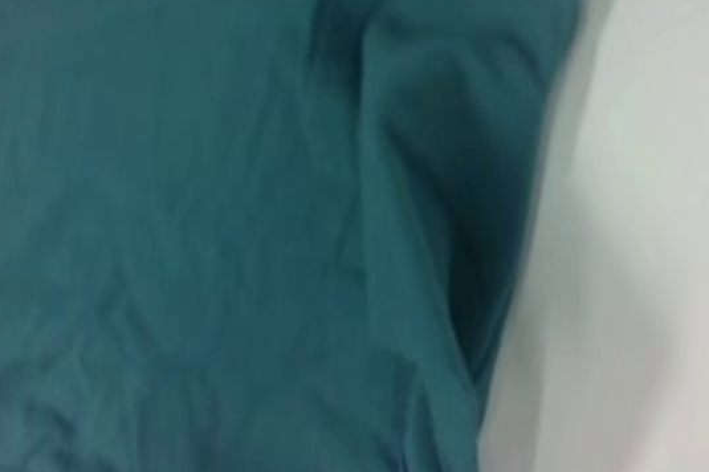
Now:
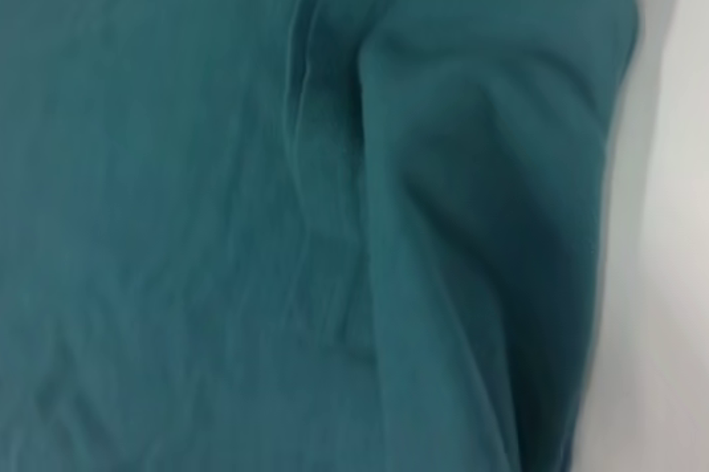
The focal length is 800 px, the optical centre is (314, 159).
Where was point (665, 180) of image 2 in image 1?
[596, 140]
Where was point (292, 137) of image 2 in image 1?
[307, 101]
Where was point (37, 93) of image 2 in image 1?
[99, 62]
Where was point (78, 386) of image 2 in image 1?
[129, 300]
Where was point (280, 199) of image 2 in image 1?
[295, 152]
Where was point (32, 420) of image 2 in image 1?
[91, 327]
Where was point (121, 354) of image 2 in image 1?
[164, 275]
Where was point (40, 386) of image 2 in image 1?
[98, 300]
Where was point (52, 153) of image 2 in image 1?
[111, 112]
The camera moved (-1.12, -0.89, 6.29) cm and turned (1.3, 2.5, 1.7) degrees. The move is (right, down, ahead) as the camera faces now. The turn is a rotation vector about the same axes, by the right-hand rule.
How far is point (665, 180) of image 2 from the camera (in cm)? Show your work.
In image 1: (596, 140)
Lens distortion: small
With the camera's turn undone = (596, 140) rotated by (-1.3, -2.5, -1.7) degrees = (557, 151)
Shift in x = 557 - 665 = -108 px
Pixels from centre = 557 - 314 = 243 px
Depth = (focal length · move right - pixels from centre · move ahead) / shift = (800 · (-1.12) - 243 · 6.29) / (-108) = (-896 - 1528.47) / (-108) = -2424.47 / (-108) = 22.4 cm
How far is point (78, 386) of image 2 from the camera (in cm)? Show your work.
In image 1: (129, 300)
Lens distortion: small
With the camera's turn undone = (129, 300) rotated by (-1.3, -2.5, -1.7) degrees = (96, 327)
Shift in y = 327 - 386 = -59 px
Pixels from centre = 327 - 159 = 168 px
Depth = (focal length · move down - pixels from centre · move ahead) / shift = (800 · (-0.89) - 168 · 6.29) / (-59) = (-712 - 1056.72) / (-59) = -1768.72 / (-59) = 30.0 cm
